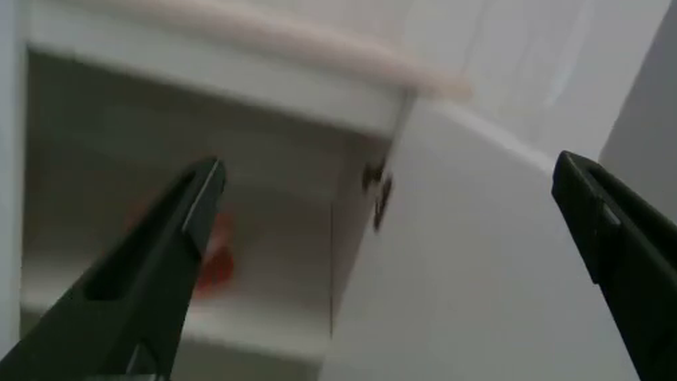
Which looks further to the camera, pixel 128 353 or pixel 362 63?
pixel 362 63

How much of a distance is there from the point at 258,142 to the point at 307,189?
0.459 ft

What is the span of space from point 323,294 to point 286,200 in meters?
0.272

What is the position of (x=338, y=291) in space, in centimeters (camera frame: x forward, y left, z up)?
(58.9, -0.1, -13.4)

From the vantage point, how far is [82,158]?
80.8 centimetres

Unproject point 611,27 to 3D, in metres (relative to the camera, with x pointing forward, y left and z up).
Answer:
(0.926, -0.600, 0.358)

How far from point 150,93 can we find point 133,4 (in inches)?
20.13

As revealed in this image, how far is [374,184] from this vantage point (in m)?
0.473

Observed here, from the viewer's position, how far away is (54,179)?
0.727 m

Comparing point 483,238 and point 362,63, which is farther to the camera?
point 362,63

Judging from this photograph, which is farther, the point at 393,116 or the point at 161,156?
the point at 161,156

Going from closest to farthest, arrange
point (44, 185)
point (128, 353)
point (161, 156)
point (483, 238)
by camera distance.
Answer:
1. point (128, 353)
2. point (483, 238)
3. point (44, 185)
4. point (161, 156)

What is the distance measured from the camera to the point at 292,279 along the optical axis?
25.59 inches

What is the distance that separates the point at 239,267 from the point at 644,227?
1.979ft

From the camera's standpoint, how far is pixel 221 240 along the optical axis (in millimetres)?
616

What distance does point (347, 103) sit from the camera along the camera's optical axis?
0.424 metres

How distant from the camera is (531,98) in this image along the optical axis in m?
0.979

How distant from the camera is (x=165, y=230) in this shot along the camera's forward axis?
0.316ft

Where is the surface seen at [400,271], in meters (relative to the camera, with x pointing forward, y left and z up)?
(0.372, -0.052, -0.068)

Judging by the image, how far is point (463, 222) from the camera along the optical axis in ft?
0.951

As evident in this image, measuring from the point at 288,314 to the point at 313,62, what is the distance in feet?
1.110

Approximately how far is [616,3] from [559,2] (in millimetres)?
125

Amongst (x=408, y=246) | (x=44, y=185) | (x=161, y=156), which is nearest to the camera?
(x=408, y=246)
